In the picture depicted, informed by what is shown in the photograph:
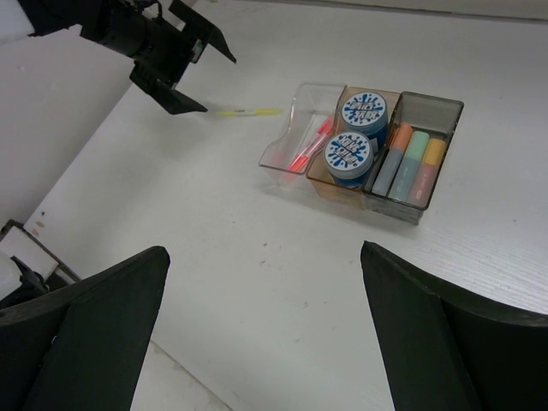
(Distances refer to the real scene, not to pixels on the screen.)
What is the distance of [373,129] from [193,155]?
33.9cm

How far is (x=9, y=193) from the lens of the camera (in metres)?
0.722

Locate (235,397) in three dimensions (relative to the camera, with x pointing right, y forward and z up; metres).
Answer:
(-0.052, 0.428, -0.241)

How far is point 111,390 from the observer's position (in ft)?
0.324

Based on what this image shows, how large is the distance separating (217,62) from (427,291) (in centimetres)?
73.8

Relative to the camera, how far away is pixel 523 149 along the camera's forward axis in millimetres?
438

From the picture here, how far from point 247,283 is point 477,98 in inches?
17.00

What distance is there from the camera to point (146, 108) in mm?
743

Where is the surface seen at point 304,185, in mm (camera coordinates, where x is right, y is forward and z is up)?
(44, 524, 35)

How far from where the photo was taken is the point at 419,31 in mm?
580

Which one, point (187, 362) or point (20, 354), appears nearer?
point (20, 354)

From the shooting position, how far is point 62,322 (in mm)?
76

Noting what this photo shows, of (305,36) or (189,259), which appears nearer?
(189,259)

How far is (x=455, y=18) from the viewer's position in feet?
1.860

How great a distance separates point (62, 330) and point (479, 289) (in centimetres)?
42.7

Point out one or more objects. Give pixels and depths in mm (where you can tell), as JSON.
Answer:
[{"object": "amber bin", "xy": [330, 187], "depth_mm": 447}, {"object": "grey bin", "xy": [445, 104], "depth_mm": 438}, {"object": "clear bin", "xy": [276, 154]}, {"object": "thin yellow-green pen", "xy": [249, 112], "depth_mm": 630}]

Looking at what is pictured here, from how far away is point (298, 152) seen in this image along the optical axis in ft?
1.809

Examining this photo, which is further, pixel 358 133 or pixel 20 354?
pixel 358 133
